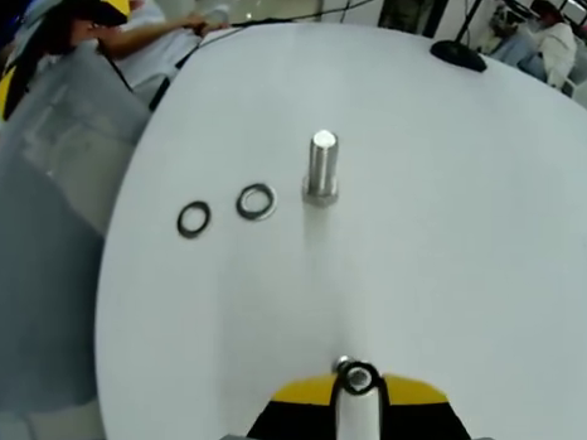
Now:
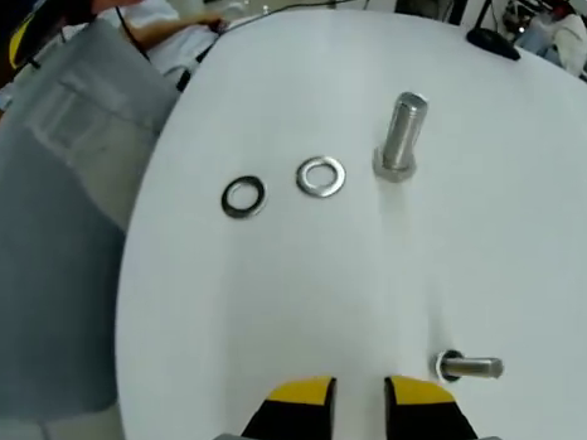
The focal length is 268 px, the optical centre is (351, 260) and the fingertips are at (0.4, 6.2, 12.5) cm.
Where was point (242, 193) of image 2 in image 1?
[193, 216]
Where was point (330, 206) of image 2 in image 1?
[263, 228]
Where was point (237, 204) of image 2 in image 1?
[188, 226]
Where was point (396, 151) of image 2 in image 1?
[319, 181]
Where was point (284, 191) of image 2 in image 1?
[226, 214]
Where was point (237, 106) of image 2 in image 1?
[196, 132]
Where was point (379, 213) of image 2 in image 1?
[303, 235]
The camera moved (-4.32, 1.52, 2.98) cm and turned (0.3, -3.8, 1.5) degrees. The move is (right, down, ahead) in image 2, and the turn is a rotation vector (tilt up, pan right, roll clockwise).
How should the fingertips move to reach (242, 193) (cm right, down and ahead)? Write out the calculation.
Match in image 1: (193, 216)
Lens distortion: large, but it has little effect on this depth
Without the rotation = (193, 216) rotated by (-0.3, 3.8, -1.5) degrees = (215, 223)
Disparity in y = 223 − 193 = 30 px
Pixels from centre = 223 − 260 = -37 px
Depth = (focal length × move down − pixels from centre × move ahead) ÷ disparity = (268 × 1.52 − (-37) × 2.98) ÷ 30 = (407.36 − (-110.26)) ÷ 30 = 517.62 ÷ 30 = 17.3 cm
Right of the camera ≈ -7.6 cm
Down from the camera ≈ -4.7 cm
Offset = (right, down, depth) − fingertips = (-7.6, -4.7, 17.3) − (0.4, 6.2, 12.5) = (-8.0, -10.9, 4.8) cm
If I closed now, would that point be between the fingertips? no
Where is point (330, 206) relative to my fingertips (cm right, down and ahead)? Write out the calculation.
Match in image 1: (263, 228)
Lens distortion: too large to triangulate
Estimated depth ≈ 17.9 cm
Right of the camera = (x − centre x) × depth ÷ focal length = (330 − 351) × 17.9 ÷ 268 = -1.4 cm
Down from the camera = (y − centre y) × depth ÷ focal length = (206 − 260) × 17.9 ÷ 268 = -3.6 cm
Offset = (right, down, depth) − fingertips = (-1.4, -3.6, 17.9) − (0.4, 6.2, 12.5) = (-1.8, -9.8, 5.4) cm
If I closed now, would that point be between the fingertips? no
